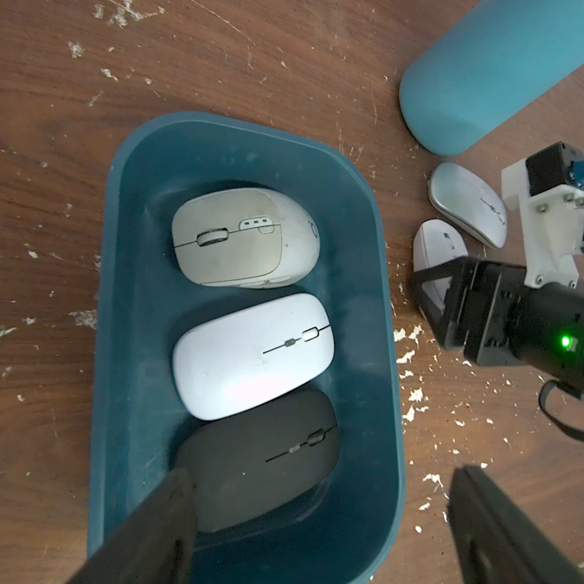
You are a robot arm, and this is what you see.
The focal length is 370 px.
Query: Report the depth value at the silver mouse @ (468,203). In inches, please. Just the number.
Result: 14.5
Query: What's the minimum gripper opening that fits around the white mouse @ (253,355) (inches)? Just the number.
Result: 2.2
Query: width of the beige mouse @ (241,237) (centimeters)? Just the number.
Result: 5.9
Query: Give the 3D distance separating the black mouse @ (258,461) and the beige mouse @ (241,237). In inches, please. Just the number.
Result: 4.9
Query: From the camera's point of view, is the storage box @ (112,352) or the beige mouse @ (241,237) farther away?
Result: beige mouse
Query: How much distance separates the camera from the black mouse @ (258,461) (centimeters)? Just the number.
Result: 21.8
